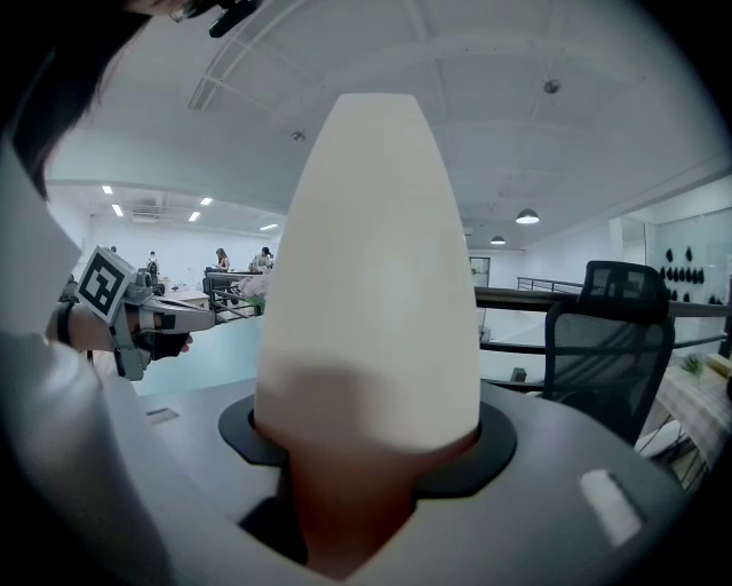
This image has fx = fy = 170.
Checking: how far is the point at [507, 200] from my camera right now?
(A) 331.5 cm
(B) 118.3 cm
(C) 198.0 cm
A
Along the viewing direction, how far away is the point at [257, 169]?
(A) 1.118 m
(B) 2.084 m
B
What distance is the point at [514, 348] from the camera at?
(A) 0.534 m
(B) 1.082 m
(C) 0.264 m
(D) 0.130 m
A
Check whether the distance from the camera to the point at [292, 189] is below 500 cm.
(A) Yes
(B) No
A
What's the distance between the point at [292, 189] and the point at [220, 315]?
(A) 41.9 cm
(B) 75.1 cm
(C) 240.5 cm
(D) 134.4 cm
C
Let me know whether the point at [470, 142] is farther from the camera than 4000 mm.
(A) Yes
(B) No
B
